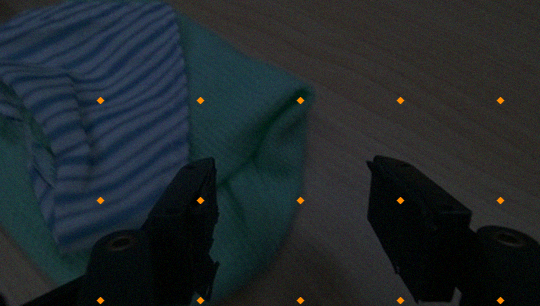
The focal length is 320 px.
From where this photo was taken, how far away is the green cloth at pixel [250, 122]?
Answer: 13.1 centimeters
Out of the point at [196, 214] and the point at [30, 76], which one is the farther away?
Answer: the point at [30, 76]
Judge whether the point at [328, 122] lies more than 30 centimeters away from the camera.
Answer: no
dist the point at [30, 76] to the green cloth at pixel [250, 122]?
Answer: 10.0 centimeters
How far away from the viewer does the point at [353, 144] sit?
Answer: 15.4 centimeters
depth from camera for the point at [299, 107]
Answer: 13.7 centimeters
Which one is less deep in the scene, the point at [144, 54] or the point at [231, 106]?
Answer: the point at [231, 106]
